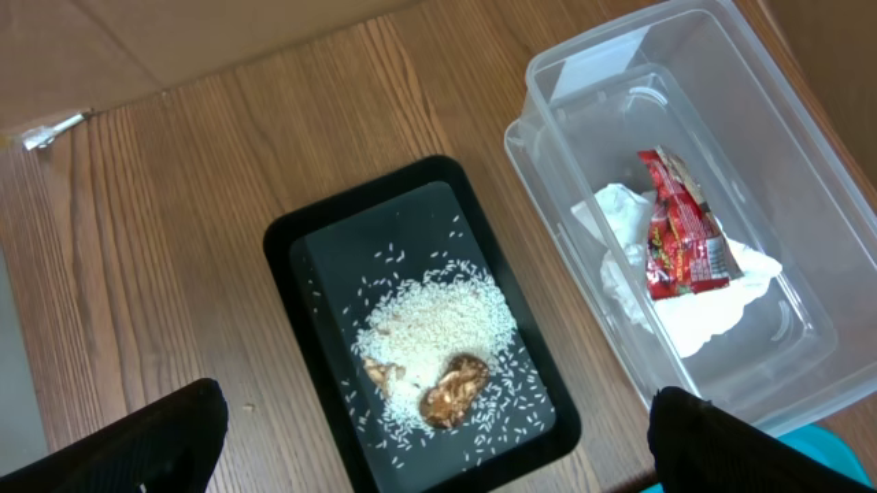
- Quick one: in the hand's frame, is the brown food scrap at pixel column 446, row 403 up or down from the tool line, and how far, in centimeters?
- down: 21.4 centimeters
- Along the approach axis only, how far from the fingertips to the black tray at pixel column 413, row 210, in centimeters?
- 32.5 centimeters
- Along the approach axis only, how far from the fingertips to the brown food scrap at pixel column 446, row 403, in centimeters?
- 21.2 centimeters
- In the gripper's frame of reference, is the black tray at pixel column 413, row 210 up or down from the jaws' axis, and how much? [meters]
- down: 0.081 meters
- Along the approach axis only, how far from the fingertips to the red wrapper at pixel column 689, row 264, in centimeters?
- 24.7 centimeters
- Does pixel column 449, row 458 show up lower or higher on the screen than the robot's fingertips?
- lower
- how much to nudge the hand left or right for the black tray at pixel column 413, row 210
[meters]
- left: 0.026 meters
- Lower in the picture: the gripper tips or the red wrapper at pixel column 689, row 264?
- the gripper tips
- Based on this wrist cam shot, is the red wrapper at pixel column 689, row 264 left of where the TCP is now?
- no
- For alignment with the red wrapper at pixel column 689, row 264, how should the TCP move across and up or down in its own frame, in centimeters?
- right: 20.3 centimeters and down: 9.8 centimeters
